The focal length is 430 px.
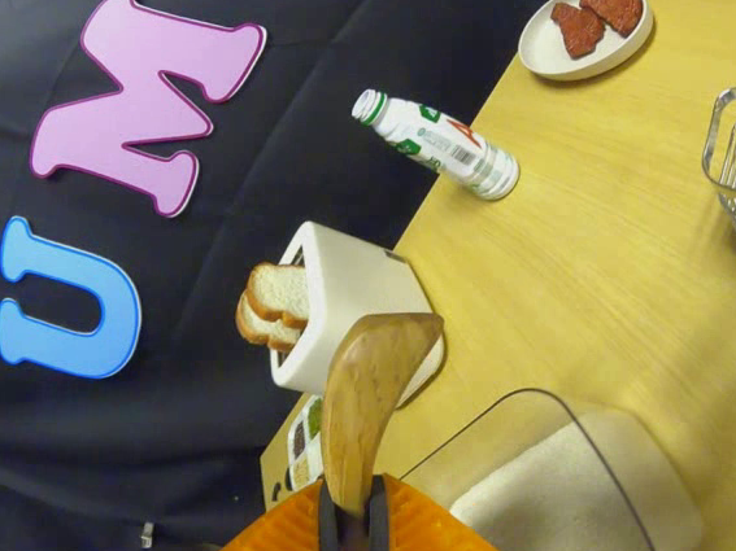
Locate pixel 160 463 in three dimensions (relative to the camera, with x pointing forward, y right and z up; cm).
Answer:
(76.7, -46.5, -47.5)

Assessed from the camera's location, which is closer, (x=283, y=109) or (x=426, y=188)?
(x=283, y=109)

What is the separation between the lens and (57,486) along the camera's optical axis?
0.67 meters

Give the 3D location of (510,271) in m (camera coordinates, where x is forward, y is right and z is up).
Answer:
(0.407, 0.145, 0.006)

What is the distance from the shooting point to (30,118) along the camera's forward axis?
1.548 feet

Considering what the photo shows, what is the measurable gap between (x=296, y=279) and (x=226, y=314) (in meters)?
0.32

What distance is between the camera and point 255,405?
80.1 centimetres

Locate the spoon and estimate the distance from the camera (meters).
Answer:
(368, 392), 0.108 meters

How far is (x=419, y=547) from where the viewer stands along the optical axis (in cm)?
8.5

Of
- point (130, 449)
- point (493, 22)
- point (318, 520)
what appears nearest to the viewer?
point (318, 520)

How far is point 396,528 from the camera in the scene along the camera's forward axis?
0.10m

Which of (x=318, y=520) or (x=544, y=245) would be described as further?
(x=544, y=245)

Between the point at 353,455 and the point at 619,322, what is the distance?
25.7cm

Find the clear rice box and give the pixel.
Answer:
(556,495)

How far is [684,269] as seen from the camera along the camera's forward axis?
236 mm

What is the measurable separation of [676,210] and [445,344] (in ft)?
0.96

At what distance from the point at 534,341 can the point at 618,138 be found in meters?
0.23

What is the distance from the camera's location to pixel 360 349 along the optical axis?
0.355 feet

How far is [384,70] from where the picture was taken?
0.59m
